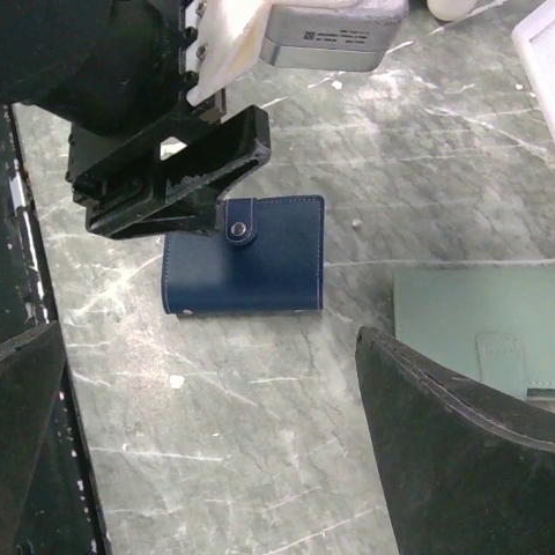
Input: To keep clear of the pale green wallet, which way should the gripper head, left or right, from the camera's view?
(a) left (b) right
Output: (a)
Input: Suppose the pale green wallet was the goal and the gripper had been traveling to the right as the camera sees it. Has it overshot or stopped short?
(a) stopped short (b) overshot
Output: (a)
